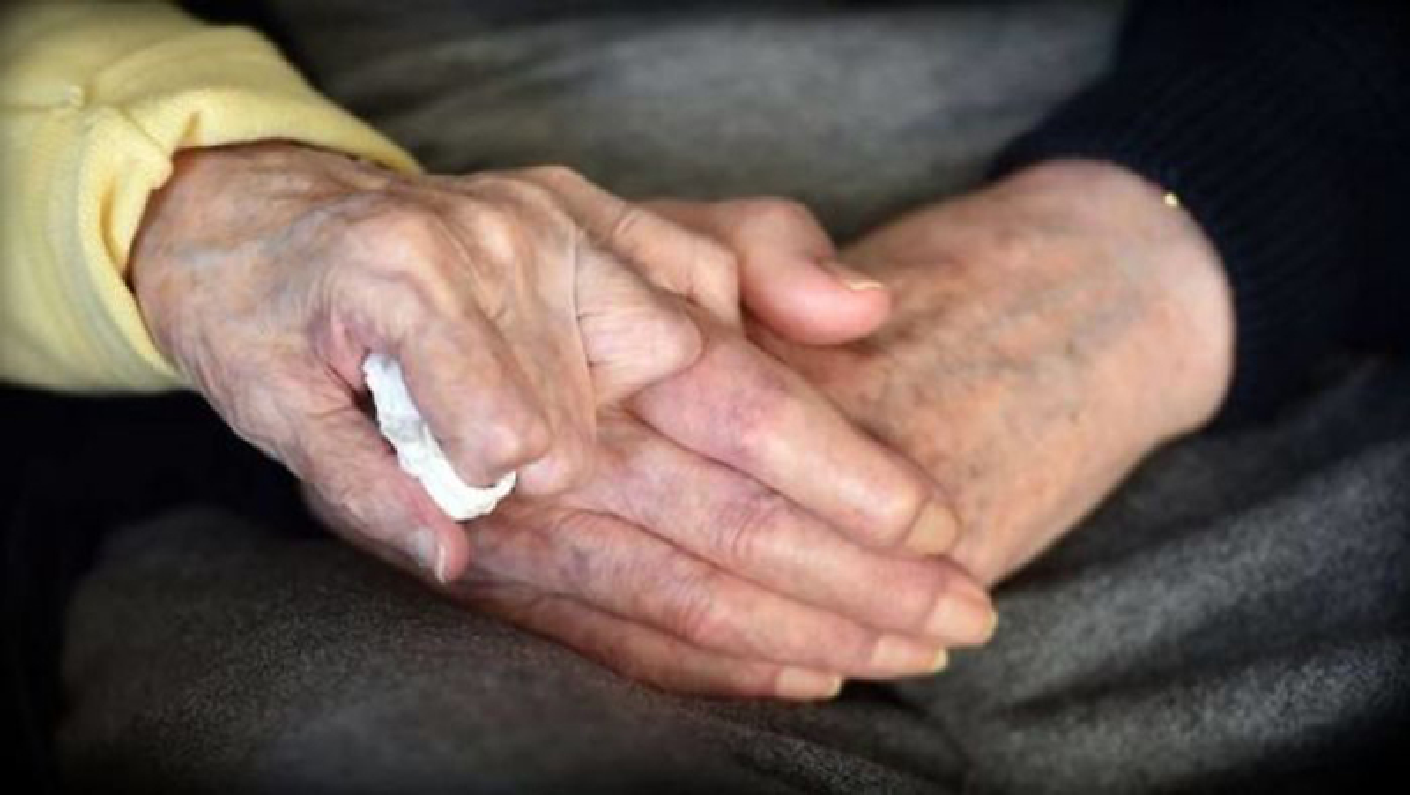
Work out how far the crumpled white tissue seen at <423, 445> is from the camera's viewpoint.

52.6 cm

